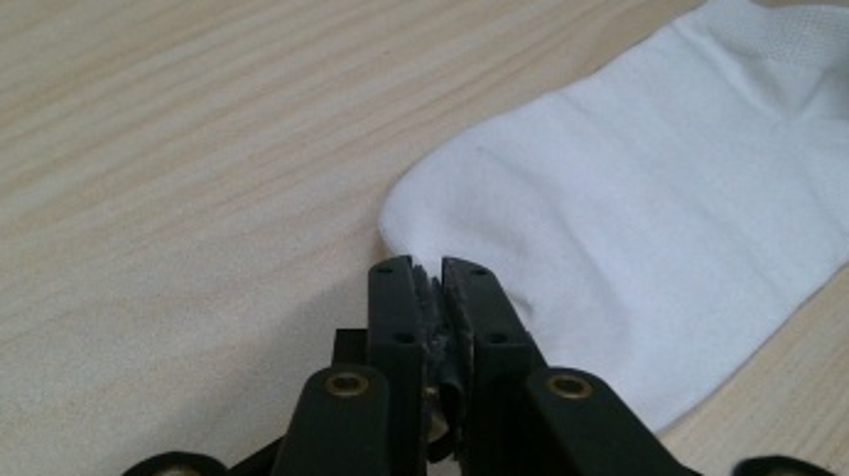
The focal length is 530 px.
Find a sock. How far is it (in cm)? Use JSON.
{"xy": [666, 197], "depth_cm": 14.1}
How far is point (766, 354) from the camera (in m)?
0.13
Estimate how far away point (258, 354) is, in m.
0.11
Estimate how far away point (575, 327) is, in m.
0.10
